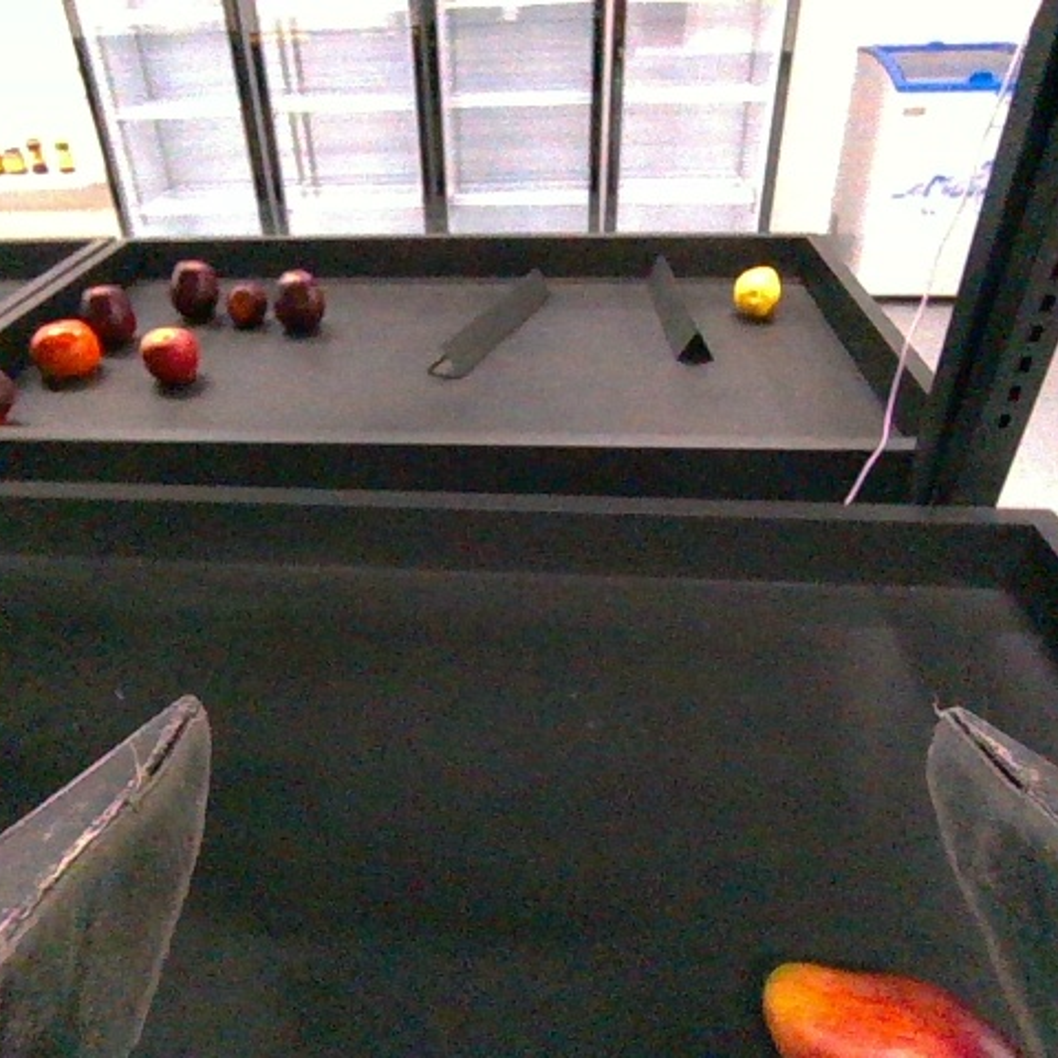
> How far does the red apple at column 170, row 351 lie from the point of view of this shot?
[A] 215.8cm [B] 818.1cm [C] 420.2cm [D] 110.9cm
D
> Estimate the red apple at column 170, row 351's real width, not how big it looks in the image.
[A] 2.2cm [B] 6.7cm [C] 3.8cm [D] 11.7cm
B
